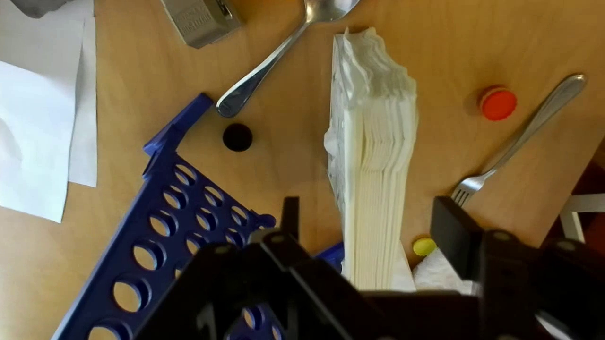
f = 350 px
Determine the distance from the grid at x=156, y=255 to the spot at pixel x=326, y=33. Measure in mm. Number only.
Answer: 229
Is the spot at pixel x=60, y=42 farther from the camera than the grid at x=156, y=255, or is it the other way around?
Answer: spot at pixel x=60, y=42
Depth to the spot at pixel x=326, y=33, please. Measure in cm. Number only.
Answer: 30.5
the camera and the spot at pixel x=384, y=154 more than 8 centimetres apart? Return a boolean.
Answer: true
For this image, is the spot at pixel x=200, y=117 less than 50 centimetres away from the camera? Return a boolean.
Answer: true
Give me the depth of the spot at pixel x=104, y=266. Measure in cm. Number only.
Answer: 21.6
